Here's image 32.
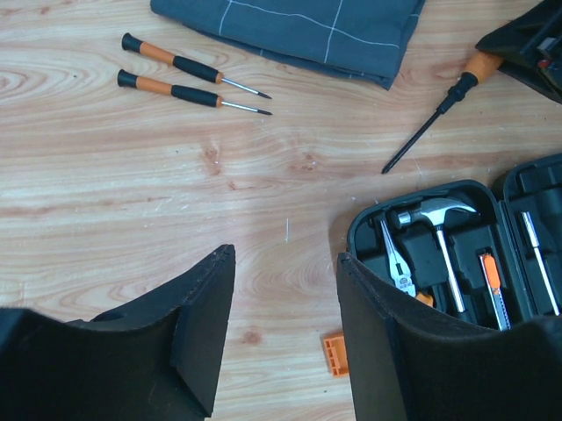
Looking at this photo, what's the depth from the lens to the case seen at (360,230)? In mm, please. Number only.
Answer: 318
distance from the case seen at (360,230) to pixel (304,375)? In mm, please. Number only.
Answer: 144
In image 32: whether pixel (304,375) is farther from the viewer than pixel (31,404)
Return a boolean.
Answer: true
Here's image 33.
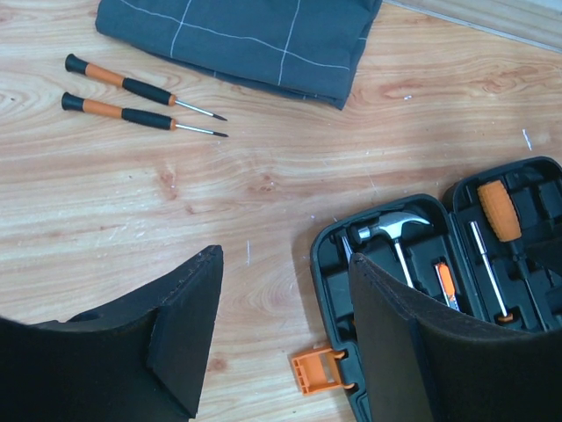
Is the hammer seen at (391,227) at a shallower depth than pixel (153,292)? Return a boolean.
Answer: false
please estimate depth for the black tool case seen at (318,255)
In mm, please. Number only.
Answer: 307
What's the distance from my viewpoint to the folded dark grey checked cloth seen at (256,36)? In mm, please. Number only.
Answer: 311
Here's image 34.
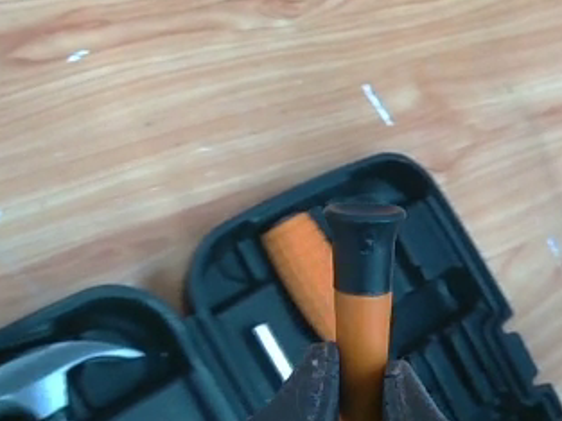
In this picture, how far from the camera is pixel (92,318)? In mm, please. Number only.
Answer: 267
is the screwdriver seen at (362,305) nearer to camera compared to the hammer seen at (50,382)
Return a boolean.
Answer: true
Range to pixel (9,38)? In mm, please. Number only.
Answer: 314
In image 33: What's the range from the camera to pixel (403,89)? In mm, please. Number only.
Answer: 369
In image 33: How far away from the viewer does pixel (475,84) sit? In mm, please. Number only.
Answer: 388
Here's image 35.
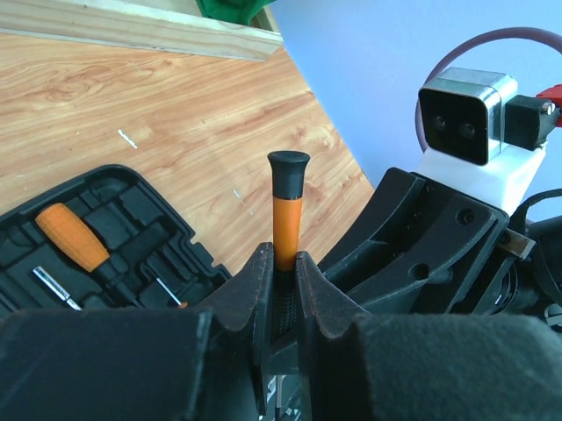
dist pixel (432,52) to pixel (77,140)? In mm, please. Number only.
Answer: 536
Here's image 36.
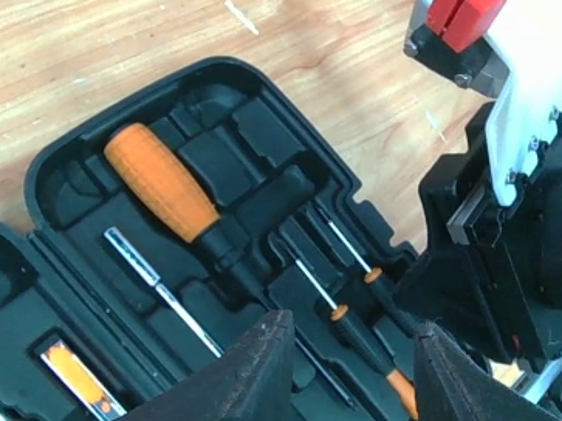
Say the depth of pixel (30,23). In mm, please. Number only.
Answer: 337
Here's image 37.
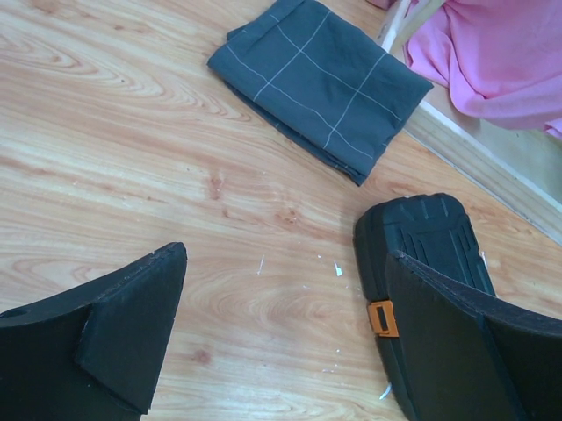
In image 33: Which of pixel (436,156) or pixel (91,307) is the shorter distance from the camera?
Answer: pixel (91,307)
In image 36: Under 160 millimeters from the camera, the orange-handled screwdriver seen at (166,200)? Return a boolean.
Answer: false
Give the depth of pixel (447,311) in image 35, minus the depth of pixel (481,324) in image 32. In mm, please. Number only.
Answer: -157
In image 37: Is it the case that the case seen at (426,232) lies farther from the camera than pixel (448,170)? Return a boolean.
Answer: false
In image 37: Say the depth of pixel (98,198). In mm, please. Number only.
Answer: 317
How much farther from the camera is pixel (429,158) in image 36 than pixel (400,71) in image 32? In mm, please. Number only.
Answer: 68
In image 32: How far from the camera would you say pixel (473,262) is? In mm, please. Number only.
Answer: 308
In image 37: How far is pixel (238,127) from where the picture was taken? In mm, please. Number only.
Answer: 402
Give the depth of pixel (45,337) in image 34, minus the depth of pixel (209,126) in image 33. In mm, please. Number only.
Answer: -68
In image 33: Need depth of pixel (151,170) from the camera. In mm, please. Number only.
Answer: 311
